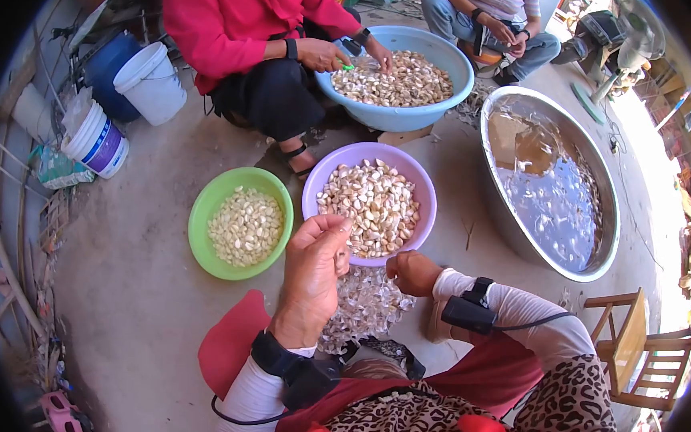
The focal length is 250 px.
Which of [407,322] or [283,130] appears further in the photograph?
[407,322]

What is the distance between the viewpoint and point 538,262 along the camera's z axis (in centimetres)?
68.1

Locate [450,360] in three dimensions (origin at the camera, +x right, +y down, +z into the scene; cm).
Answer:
(32.1, 43.5, 59.9)

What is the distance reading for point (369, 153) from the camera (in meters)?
0.734

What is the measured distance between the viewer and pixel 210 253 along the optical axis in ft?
2.110

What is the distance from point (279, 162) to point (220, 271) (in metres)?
0.418

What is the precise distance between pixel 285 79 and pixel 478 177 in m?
0.693

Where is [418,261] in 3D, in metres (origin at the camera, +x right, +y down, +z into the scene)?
(0.115, 0.072, 0.372)

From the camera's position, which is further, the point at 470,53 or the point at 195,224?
the point at 470,53

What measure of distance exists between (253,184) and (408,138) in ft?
1.805

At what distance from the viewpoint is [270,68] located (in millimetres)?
405

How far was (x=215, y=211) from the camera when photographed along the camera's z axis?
722 millimetres

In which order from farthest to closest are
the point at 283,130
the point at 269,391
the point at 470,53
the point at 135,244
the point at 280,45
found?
the point at 470,53 > the point at 135,244 > the point at 283,130 > the point at 280,45 > the point at 269,391

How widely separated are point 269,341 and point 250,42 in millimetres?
517

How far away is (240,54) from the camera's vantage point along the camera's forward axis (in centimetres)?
37.7

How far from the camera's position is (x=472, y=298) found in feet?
0.900

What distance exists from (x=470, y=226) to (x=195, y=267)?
0.915 metres

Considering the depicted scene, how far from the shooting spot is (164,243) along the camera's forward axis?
0.713 metres

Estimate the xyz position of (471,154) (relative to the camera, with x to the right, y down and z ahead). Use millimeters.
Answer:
(467, -234, 808)

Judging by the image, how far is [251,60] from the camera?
39.4 cm

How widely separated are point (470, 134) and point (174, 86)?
1.352 m

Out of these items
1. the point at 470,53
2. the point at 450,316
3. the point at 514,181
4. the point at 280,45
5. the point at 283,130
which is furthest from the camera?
the point at 470,53
